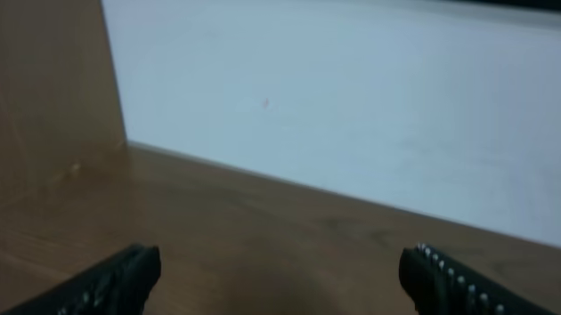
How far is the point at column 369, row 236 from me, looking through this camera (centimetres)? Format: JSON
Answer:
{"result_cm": 51.7}
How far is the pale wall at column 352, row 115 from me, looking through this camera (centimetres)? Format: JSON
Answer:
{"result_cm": 54.0}
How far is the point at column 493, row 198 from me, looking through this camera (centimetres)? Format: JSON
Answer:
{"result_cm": 54.0}
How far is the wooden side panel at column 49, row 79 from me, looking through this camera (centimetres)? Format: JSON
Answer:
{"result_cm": 50.7}
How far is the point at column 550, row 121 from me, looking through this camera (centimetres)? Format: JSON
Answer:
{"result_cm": 46.5}
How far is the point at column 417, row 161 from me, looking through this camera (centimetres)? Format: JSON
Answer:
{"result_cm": 54.7}
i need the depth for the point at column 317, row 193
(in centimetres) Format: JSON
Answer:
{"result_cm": 61.4}
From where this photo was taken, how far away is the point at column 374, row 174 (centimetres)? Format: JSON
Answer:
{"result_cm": 58.2}
